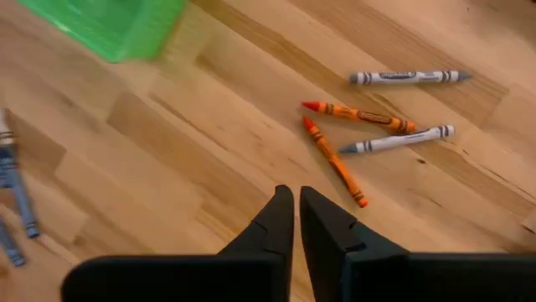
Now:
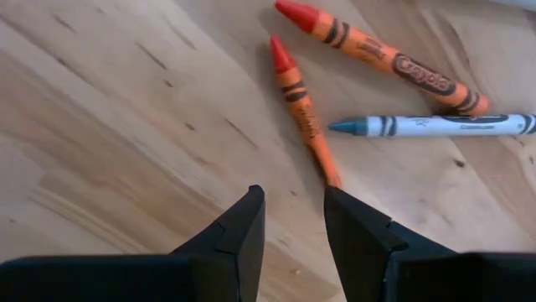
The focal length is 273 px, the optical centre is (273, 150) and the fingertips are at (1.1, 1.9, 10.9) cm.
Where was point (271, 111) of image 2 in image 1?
[309, 149]
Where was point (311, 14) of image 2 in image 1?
[316, 104]
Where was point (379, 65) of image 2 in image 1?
[351, 117]
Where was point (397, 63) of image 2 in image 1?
[359, 114]
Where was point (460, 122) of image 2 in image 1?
[404, 135]
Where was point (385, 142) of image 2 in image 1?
[373, 155]
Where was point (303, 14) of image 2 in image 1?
[313, 104]
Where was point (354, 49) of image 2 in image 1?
[338, 113]
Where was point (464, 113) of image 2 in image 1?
[406, 131]
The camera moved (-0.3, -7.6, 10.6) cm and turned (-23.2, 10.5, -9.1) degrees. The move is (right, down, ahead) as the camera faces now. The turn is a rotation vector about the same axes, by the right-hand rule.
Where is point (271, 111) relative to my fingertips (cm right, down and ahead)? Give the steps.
Same point in image 1: (309, 149)
Lens distortion: small
Corrected for the turn = (309, 149) rotated by (23.2, -10.5, 9.1) degrees = (268, 35)
Shift in y = 35 - 111 = -76 px
Pixels from centre = 35 - 150 = -115 px
Depth = (focal length * move down - pixels from centre * move ahead) / shift = (273 * (-7.6) - (-115) * 10.6) / (-76) = (-2074.8 - (-1219)) / (-76) = -855.8 / (-76) = 11.3 cm
Right of the camera = (x - centre x) * depth / focal length = (271 - 273) * 11.3 / 273 = -0.1 cm
Down from the camera = (y - centre y) * depth / focal length = (111 - 150) * 11.3 / 273 = -1.6 cm
Offset = (right, down, depth) - fingertips = (-0.1, -1.6, 11.3) - (1.1, 1.9, 10.9) = (-1.2, -3.5, 0.4) cm
Would closing now pinch that exact spot? no
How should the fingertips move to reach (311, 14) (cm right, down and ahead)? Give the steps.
Same point in image 1: (316, 104)
Lens distortion: small
Corrected for the turn = (316, 104) rotated by (23.2, -10.5, 9.1) degrees = (285, -19)
Shift in y = -19 - 14 = -33 px
Pixels from centre = -19 - 150 = -169 px
Depth = (focal length * move down - pixels from centre * move ahead) / shift = (273 * (-7.6) - (-169) * 10.6) / (-33) = (-2074.8 - (-1791.4)) / (-33) = -283.4 / (-33) = 8.6 cm
Right of the camera = (x - centre x) * depth / focal length = (311 - 273) * 8.6 / 273 = 1.2 cm
Down from the camera = (y - centre y) * depth / focal length = (14 - 150) * 8.6 / 273 = -4.3 cm
Offset = (right, down, depth) - fingertips = (1.2, -4.3, 8.6) - (1.1, 1.9, 10.9) = (0.1, -6.2, -2.3) cm
Would closing now pinch that exact spot? no
